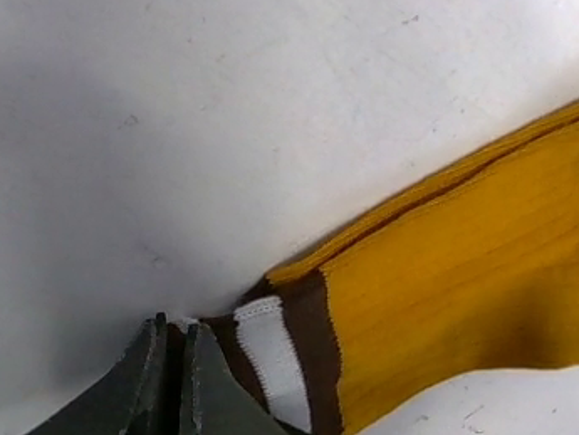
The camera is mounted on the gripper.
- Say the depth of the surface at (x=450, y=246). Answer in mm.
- roughly 186 millimeters
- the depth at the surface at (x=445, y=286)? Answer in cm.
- roughly 19.3 centimeters
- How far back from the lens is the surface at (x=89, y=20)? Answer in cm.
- roughly 10.4 centimeters
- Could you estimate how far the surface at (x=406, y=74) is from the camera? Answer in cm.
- roughly 14.7 centimeters
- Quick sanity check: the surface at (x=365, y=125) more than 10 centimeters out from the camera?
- yes
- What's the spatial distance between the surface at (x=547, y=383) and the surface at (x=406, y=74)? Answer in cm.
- roughly 18.8 centimeters
